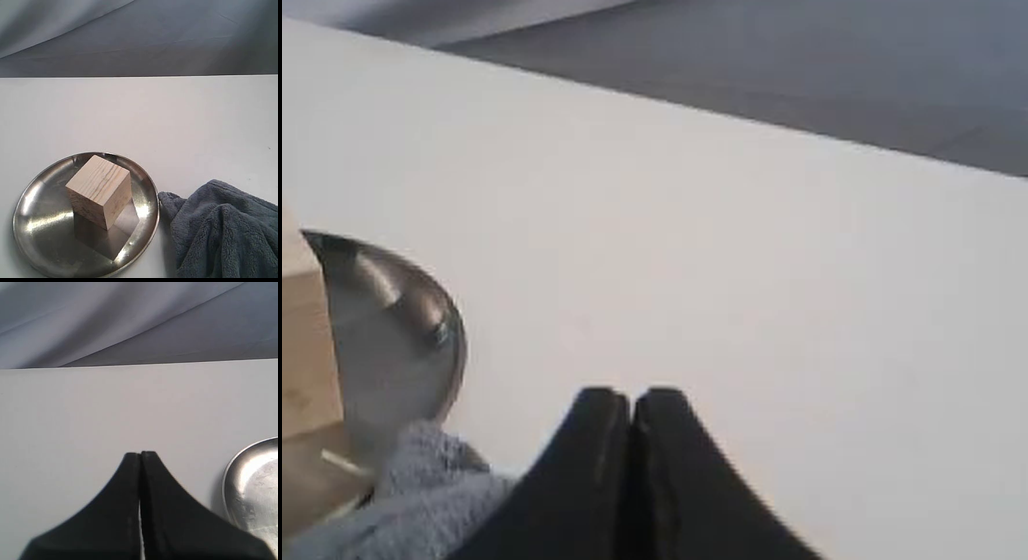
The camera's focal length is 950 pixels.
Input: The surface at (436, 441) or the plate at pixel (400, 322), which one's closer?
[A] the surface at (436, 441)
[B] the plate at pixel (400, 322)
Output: A
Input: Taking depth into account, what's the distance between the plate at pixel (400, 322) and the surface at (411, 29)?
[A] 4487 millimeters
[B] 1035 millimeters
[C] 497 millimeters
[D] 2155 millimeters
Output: B
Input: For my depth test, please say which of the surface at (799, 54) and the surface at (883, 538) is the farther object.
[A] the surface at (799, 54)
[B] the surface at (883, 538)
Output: A
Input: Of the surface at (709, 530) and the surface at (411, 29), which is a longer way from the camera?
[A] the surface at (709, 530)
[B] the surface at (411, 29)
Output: B
